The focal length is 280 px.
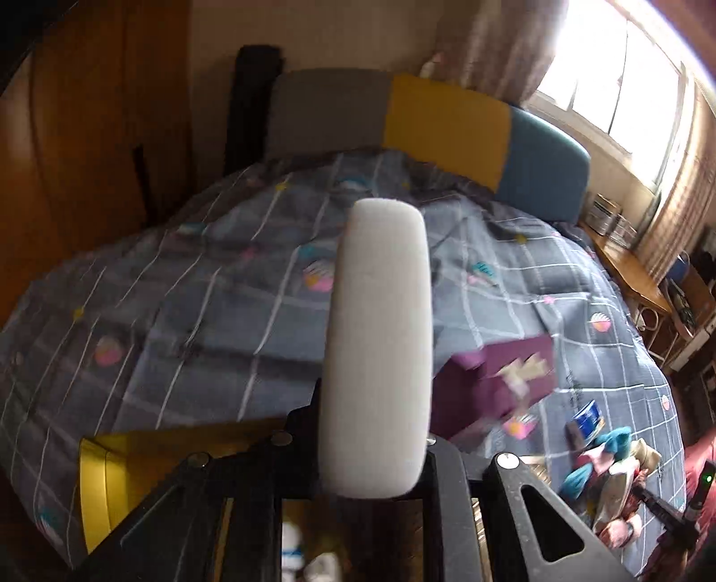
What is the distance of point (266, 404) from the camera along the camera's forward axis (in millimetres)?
291

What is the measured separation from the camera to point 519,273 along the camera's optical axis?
53.9 cm

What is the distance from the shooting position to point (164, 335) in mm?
325

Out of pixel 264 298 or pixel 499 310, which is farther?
pixel 499 310

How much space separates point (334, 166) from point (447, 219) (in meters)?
0.302

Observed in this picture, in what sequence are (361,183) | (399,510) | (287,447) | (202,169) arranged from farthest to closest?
(202,169)
(361,183)
(399,510)
(287,447)

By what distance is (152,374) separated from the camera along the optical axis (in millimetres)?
292

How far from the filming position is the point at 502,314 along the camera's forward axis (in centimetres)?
45.0

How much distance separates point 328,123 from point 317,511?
2.978ft

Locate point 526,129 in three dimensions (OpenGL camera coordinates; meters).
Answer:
(0.558, 0.588, -0.601)

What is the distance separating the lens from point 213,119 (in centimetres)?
89.3

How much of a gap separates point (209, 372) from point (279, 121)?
31.34 inches

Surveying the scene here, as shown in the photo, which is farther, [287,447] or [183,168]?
[183,168]

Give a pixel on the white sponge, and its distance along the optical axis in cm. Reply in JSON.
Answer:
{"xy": [377, 348], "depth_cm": 5.4}

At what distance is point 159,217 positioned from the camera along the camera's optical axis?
2.901ft

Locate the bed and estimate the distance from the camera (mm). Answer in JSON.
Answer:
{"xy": [179, 313], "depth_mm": 343}

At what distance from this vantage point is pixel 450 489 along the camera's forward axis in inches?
2.07

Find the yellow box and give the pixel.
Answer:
(96, 488)

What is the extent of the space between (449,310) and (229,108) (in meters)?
0.991

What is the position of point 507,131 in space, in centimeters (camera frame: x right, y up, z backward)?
(48.8, 56.6, -62.1)
